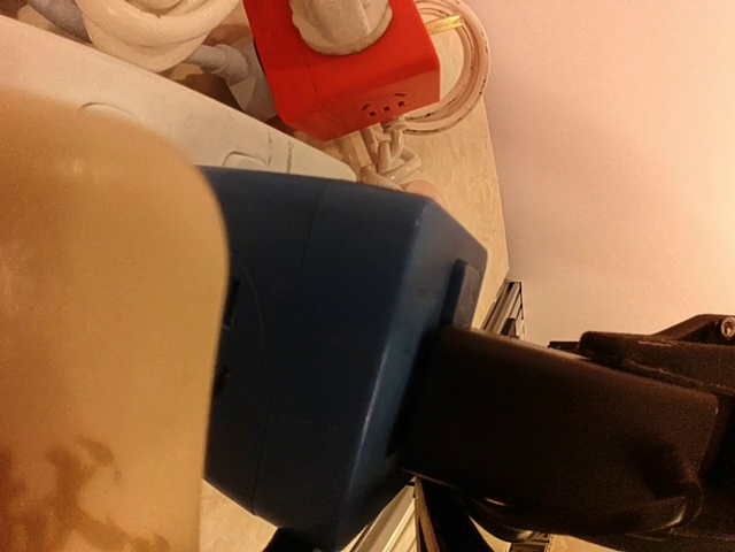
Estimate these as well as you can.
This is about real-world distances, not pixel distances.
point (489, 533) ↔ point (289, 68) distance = 15 cm
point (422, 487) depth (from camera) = 8 cm
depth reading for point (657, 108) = 47 cm
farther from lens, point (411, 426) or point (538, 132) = point (538, 132)
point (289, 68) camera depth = 13 cm
